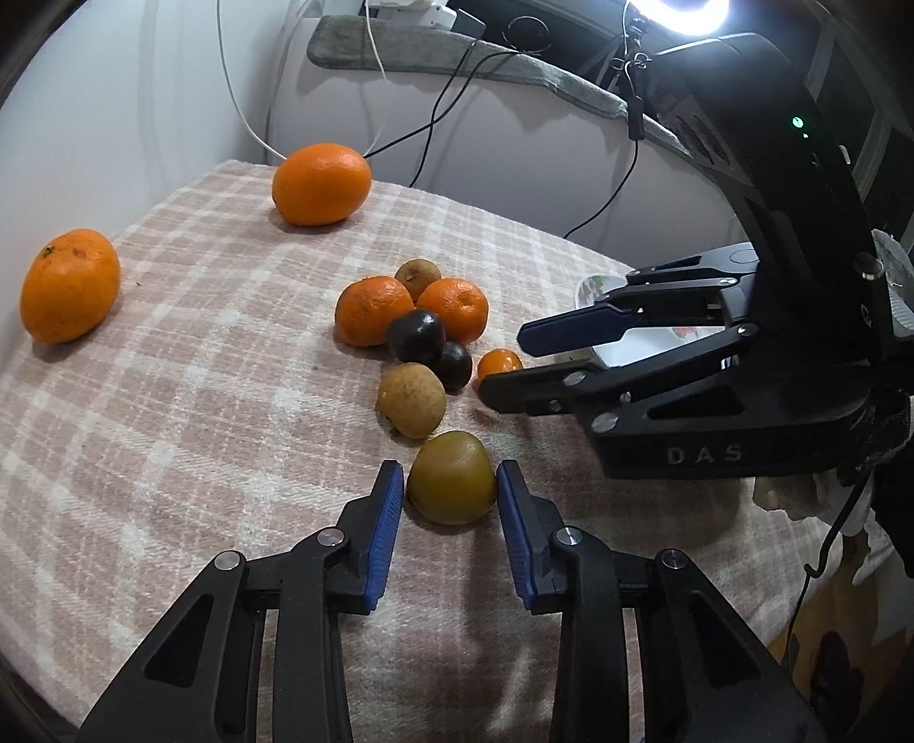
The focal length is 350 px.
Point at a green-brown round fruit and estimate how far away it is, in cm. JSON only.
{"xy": [452, 477], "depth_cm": 11.3}
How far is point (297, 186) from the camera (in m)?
0.198
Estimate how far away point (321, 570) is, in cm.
6.6
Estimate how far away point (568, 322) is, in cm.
15.6
